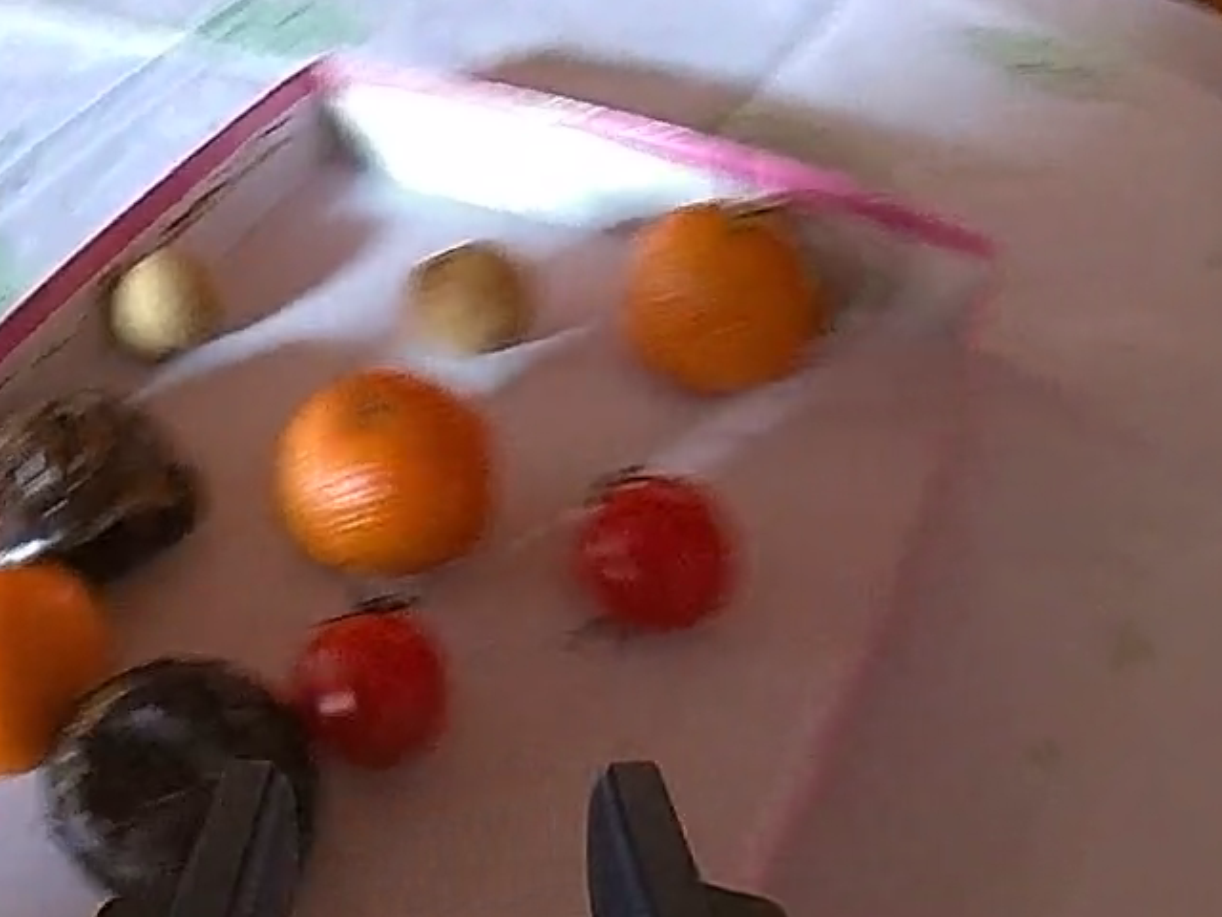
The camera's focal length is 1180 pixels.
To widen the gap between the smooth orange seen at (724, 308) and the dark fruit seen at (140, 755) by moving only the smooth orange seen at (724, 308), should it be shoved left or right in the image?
right
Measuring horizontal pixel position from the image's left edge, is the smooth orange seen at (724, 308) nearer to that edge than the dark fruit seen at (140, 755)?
no
